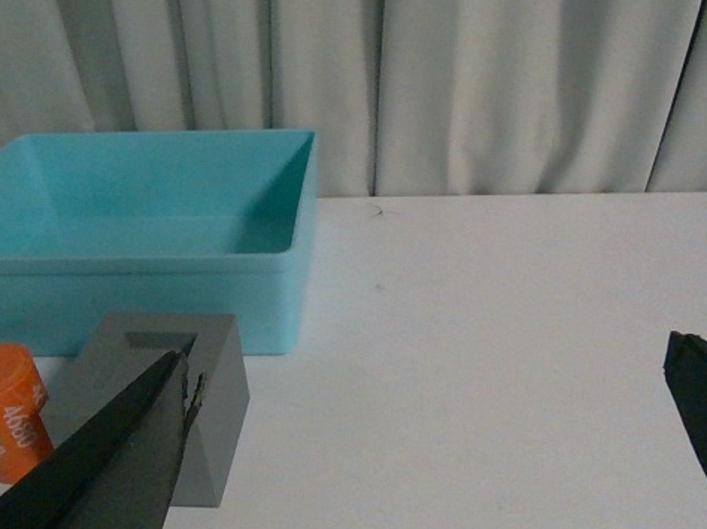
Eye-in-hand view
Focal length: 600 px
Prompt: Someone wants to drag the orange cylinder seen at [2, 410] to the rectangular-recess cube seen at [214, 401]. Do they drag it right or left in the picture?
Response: Right

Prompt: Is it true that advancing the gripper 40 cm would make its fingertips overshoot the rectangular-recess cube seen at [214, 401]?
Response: Yes

